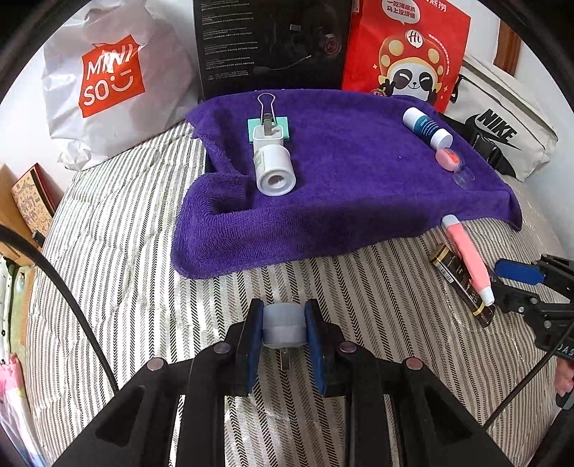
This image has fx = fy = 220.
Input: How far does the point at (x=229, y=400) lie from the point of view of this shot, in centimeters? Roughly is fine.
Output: Its depth is about 10 cm.
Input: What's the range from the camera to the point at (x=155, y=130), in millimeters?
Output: Approximately 226 mm.
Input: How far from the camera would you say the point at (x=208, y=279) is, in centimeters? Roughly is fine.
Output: The camera is 14 cm from the point at (x=208, y=279).
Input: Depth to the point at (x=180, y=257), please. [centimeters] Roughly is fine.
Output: Depth: 13 cm.
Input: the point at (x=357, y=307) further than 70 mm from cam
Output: Yes.
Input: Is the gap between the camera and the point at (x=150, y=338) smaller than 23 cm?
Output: Yes.
